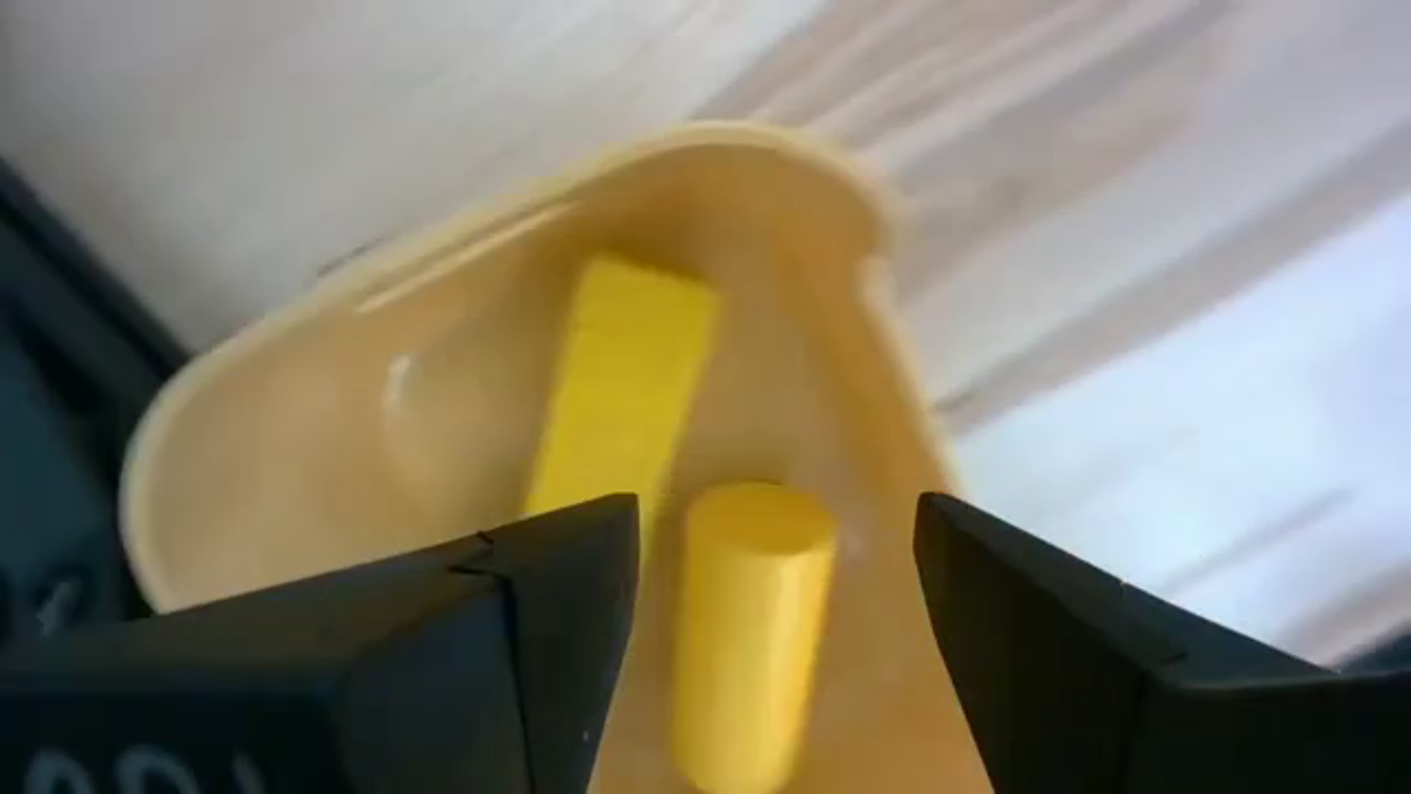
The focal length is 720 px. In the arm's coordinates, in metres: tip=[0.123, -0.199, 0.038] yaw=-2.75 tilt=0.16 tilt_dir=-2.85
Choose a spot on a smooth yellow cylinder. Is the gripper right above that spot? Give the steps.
Smooth yellow cylinder: at (746, 629)
Going straight down, the gripper lands at: (722, 407)
Offset right in the image ≈ -0.002 m
Offset up in the image ≈ -0.035 m
Image right, in the arm's axes = (cos(yaw), sin(yaw)) = (cos(-2.75), sin(-2.75)) = (-0.924, -0.382)
Image up, in the arm's axes = (-sin(yaw), cos(yaw)) = (0.382, -0.924)
Move = offset right × image right + offset up × image up = -0.002 × (-0.924, -0.382) + (-0.035) × (0.382, -0.924) = (-0.012, 0.033) m
New position = tip + move = (0.123, -0.199) + (-0.012, 0.033) = (0.111, -0.166) m
Length of the move = √((-0.012)² + 0.033²) = 0.035 m
Lined up (within 0.02 m)? 0.035 ≥ 0.02, so no
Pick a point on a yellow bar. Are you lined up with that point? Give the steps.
Yellow bar: at (618, 398)
Going straight down, the gripper lands at: (722, 407)
Offset right in the image ≈ -0.023 m
Offset up in the image ≈ 0.010 m
Image right, in the arm's axes = (cos(yaw), sin(yaw)) = (cos(-2.75), sin(-2.75)) = (-0.924, -0.382)
Image up, in the arm's axes = (-sin(yaw), cos(yaw)) = (0.382, -0.924)
Move = offset right × image right + offset up × image up = -0.023 × (-0.924, -0.382) + 0.010 × (0.382, -0.924) = (0.025, 0.000) m
New position = tip + move = (0.123, -0.199) + (0.025, 0.000) = (0.148, -0.199) m
Length of the move = √(0.025² + 0.000²) = 0.025 m
Lined up (within 0.02 m)? 0.025 ≥ 0.02, so no
